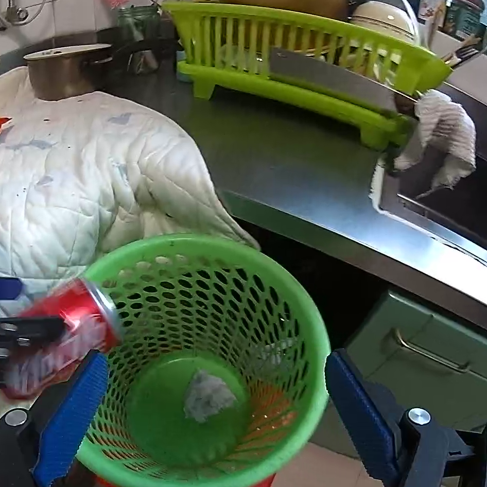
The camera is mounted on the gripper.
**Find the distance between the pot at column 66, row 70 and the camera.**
From the lens, the pot at column 66, row 70 is about 18.0 inches away.

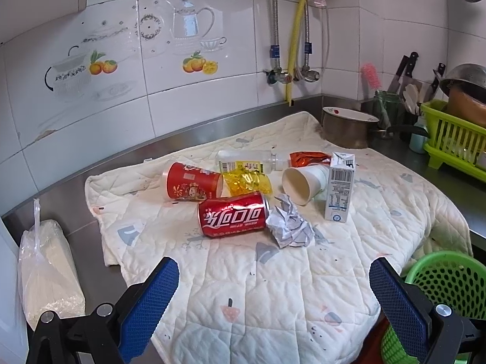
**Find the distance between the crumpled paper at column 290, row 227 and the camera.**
From the lens, the crumpled paper at column 290, row 227 is about 14.2 inches away.

